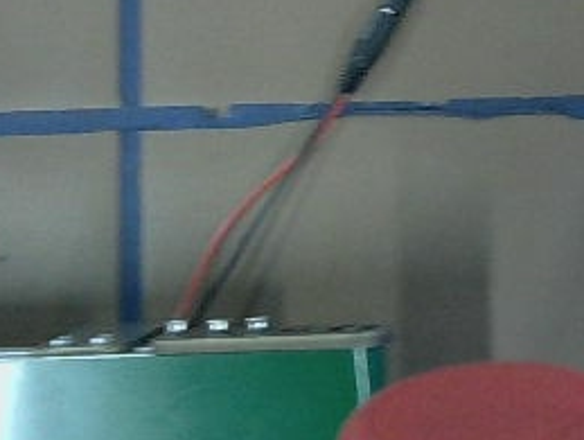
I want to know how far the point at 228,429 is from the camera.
~37.2 cm
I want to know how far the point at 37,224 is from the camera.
~45.4 cm
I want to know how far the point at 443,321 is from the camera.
~42.5 cm
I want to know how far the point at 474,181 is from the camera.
~42.0 cm
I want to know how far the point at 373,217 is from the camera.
~42.8 cm
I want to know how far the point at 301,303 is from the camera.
~43.5 cm
